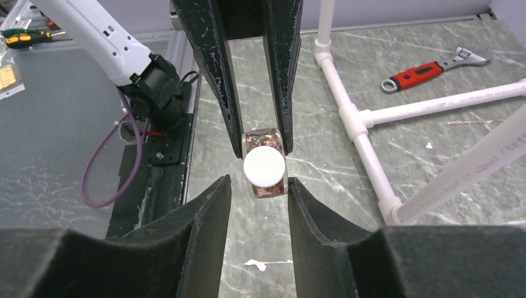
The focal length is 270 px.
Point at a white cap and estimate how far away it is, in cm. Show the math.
Position in the image: (263, 164)
Edge pixels: (243, 166), (285, 166)
Size in the image = 285 - 243 = 42 px
Real size: about 1.9 cm
Distance from the camera = focal length * real size / size in the image = 270 * 1.9 / 42 = 12.2 cm
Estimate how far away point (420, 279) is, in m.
0.029
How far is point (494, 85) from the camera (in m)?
0.530
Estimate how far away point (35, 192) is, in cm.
49.3
